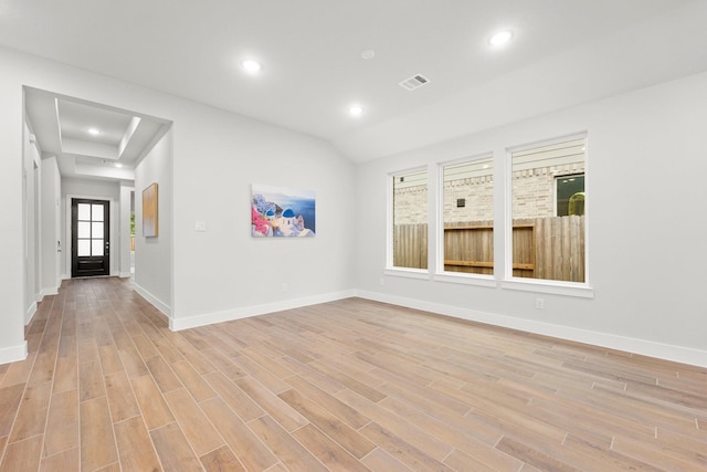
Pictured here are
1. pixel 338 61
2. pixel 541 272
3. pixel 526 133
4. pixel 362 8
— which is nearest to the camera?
pixel 362 8

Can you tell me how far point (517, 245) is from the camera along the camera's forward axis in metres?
4.78

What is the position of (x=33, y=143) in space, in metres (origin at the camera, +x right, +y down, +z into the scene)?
(-4.74, -1.37, 4.59)

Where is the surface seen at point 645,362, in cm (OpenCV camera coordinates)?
(269, 116, 285)

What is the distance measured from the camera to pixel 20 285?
9.49ft

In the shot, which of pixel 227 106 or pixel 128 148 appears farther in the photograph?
pixel 128 148

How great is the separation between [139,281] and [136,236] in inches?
38.6

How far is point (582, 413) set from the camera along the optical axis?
2021mm

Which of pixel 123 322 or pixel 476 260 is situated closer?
pixel 123 322

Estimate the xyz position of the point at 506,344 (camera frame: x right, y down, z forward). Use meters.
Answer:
(1.63, 1.16, 3.31)

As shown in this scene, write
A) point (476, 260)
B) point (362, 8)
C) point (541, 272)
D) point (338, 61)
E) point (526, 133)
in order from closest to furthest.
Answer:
point (362, 8)
point (338, 61)
point (526, 133)
point (541, 272)
point (476, 260)

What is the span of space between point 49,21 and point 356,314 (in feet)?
14.3

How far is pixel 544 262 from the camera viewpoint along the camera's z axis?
445 centimetres

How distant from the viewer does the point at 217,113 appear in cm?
418

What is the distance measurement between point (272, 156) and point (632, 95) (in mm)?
4373

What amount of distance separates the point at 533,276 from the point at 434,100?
305 centimetres

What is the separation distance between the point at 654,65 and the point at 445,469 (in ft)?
12.4

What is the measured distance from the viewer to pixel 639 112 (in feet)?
10.2

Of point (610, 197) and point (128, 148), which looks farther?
point (128, 148)

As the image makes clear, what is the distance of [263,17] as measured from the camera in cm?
247

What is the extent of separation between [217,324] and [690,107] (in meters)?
5.55

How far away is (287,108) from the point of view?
165 inches

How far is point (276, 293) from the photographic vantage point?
15.7 feet
